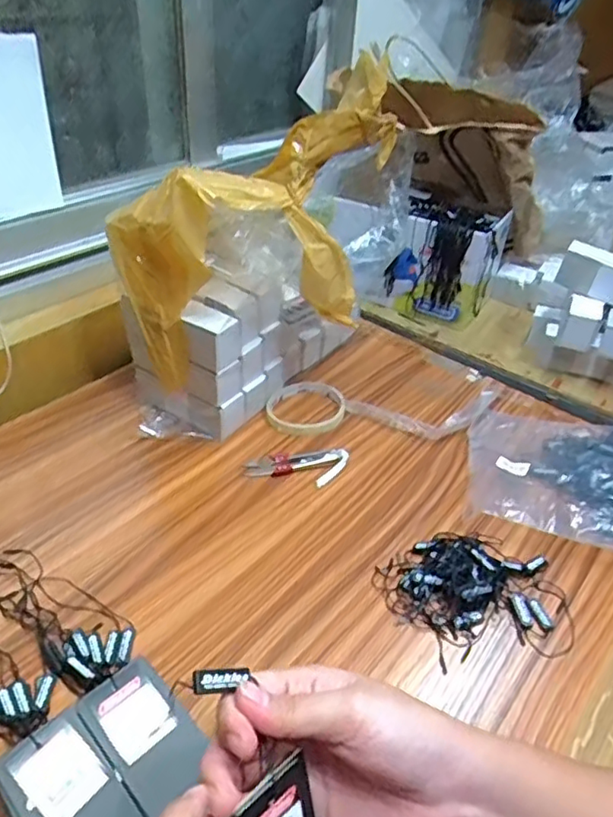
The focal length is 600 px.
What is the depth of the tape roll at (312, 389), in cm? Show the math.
Endpoints: (265, 408), (346, 408)
Real size ≈ 8.9 cm
Size in pixels = 346 − 265 = 81 px
Distance from the camera = focal length × real size ÷ size in pixels = 600 × 8.9 ÷ 81 = 65.9 cm
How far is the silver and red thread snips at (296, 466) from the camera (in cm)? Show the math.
Endpoints: (245, 472), (348, 460)
Real size ≈ 10.3 cm
Size in pixels = √((348 − 245)² + (472 − 460)²) = 104 px
Distance from the camera = focal length × real size ÷ size in pixels = 600 × 10.3 ÷ 104 = 59.4 cm
